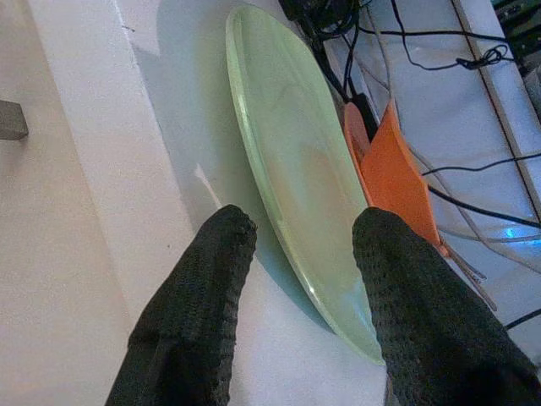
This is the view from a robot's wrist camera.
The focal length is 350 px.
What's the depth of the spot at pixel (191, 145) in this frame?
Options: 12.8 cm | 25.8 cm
12.8 cm
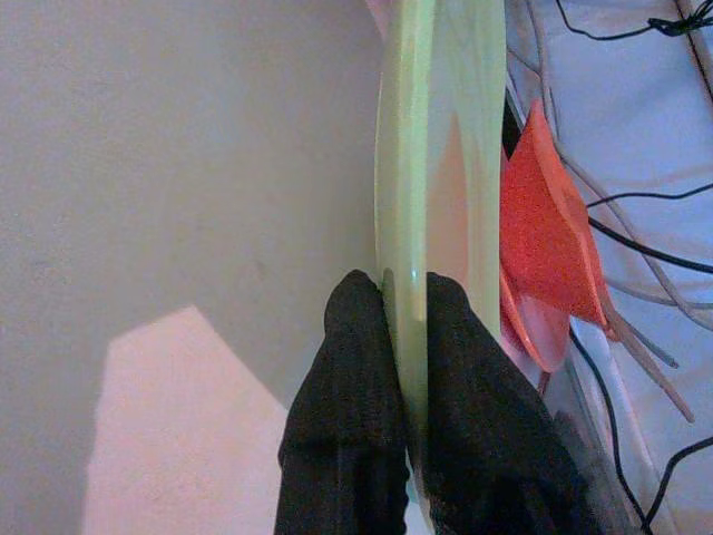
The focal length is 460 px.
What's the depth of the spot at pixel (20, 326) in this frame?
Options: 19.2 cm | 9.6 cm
9.6 cm
